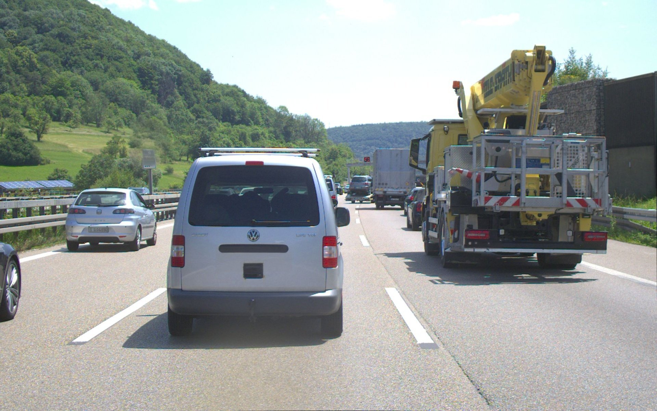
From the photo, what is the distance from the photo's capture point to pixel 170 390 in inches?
345

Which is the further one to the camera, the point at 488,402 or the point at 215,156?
the point at 215,156

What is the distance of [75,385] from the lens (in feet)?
29.4

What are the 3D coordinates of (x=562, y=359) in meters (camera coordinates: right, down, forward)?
(2.12, 1.41, 10.53)

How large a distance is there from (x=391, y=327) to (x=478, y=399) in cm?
435

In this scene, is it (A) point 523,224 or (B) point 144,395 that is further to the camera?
(A) point 523,224

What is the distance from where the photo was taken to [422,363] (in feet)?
33.1

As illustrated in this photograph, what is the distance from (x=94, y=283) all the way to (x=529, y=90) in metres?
7.57

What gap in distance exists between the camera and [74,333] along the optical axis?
12.0m

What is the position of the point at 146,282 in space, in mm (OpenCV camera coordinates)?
(-2799, 1256, 18244)

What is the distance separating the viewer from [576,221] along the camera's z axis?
20.3 m

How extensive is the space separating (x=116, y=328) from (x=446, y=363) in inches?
159

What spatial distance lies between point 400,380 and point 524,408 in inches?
54.2

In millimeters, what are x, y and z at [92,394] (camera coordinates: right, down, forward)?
(-1709, 1401, 8578)

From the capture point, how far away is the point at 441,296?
1608cm

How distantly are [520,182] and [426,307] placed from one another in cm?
662

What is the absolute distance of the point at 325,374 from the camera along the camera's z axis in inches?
376

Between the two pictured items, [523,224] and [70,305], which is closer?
[70,305]

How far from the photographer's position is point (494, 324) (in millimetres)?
12932

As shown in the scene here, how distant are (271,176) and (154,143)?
40848 mm

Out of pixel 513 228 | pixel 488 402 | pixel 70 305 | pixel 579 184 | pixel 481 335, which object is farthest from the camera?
pixel 513 228

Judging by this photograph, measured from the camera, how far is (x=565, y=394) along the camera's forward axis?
867cm

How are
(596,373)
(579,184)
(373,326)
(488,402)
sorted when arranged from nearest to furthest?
(488,402), (596,373), (373,326), (579,184)
